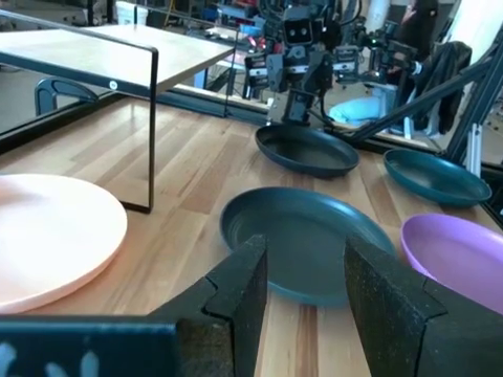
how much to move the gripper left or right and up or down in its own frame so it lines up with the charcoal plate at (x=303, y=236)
17 mm to the right, 136 mm down
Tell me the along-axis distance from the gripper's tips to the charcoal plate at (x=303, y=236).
272 mm
